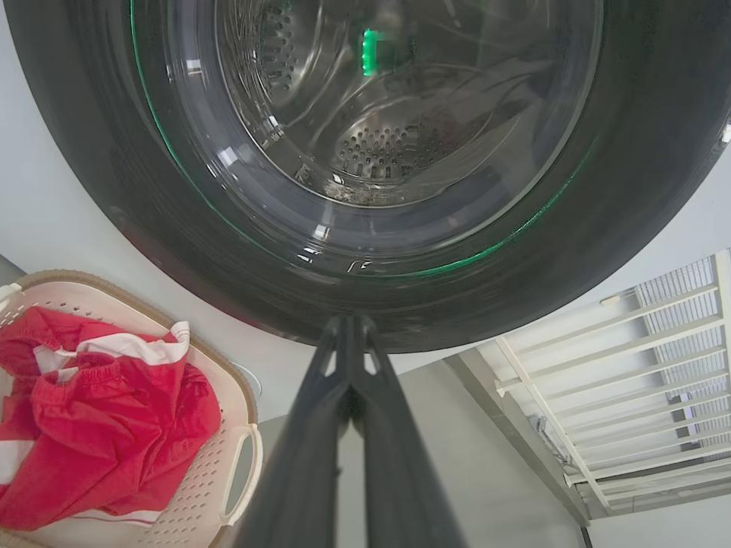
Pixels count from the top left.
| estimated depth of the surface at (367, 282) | 0.360m |
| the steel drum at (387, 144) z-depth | 0.342m |
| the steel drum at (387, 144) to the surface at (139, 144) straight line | 0.207m |
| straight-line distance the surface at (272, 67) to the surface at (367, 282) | 0.210m |
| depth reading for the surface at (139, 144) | 0.275m |
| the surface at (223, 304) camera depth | 0.367m |
